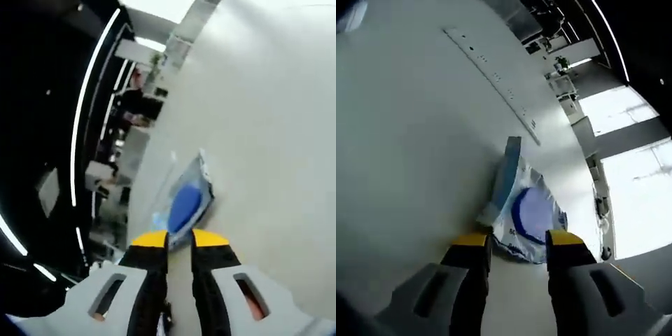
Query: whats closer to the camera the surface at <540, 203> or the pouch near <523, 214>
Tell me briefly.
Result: The pouch near <523, 214>, I think.
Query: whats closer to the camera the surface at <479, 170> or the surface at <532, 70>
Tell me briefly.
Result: The surface at <479, 170>, I think.
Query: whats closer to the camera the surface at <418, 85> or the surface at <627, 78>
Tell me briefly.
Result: The surface at <418, 85>, I think.
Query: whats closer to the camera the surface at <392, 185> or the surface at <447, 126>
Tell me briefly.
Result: The surface at <392, 185>, I think.
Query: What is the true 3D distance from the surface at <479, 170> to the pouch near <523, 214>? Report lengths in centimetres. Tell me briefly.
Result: Looks like 6.9 cm.
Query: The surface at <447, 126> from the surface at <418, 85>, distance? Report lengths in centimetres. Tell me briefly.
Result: approx 5.3 cm
